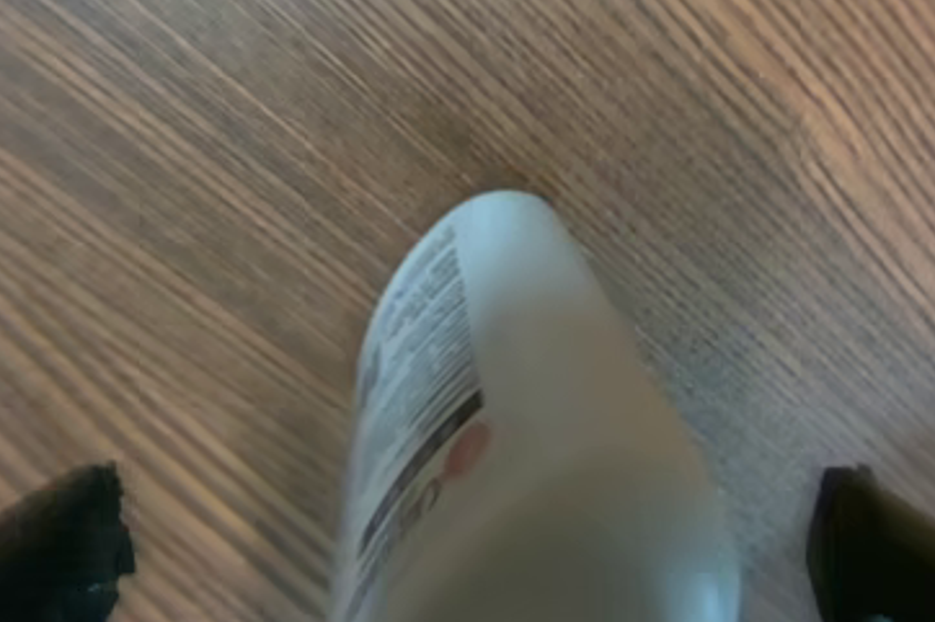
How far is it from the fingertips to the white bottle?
2.8 centimeters
